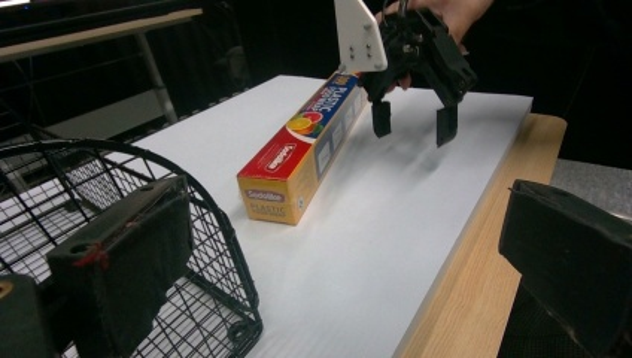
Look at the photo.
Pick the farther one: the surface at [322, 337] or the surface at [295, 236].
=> the surface at [295, 236]
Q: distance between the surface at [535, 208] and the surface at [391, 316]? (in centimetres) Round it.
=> around 16 centimetres
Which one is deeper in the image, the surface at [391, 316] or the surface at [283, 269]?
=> the surface at [283, 269]
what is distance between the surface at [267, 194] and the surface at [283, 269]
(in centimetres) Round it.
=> around 7 centimetres
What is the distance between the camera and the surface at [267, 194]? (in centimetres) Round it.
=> around 29 centimetres
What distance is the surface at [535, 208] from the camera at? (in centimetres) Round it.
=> around 8 centimetres
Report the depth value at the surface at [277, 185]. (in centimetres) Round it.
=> around 28 centimetres
